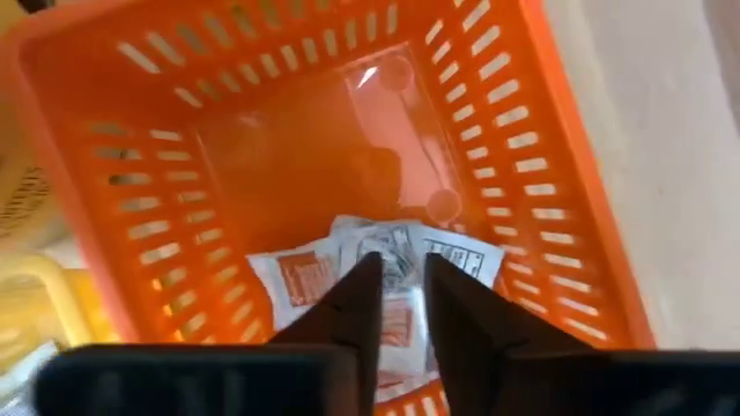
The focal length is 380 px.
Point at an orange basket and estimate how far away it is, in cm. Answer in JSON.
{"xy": [555, 173], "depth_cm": 9.1}
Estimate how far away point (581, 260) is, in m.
0.094
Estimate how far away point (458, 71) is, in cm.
11.5
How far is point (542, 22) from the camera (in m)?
0.082
